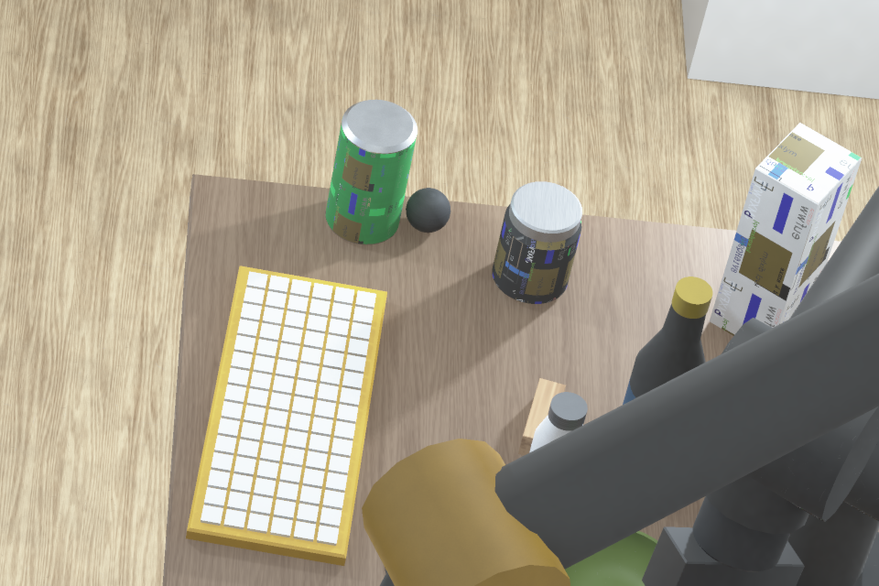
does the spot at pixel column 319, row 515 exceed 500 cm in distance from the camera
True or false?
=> false
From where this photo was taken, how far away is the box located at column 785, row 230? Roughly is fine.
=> 289 cm
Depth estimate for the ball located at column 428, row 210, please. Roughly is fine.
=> 300 cm
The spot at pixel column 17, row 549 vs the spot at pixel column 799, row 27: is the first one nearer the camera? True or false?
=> true
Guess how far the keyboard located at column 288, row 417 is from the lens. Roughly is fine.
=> 284 cm
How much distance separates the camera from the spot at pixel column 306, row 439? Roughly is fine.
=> 282 cm
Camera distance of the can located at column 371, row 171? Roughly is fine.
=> 294 cm
